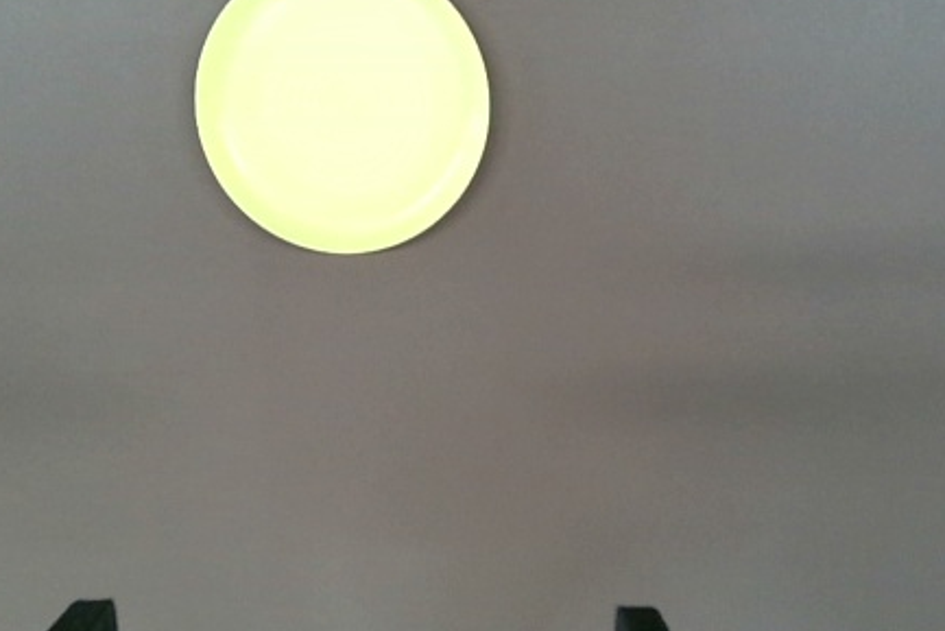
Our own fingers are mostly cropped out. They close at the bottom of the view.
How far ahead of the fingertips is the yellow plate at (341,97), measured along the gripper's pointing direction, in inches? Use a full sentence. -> Ignoring sideways offset, the yellow plate at (341,97) is ahead of the fingertips along the tool axis by 16in.
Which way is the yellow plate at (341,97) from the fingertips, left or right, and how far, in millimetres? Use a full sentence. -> The sideways correction needed to align the end effector with the yellow plate at (341,97) is 43mm left.
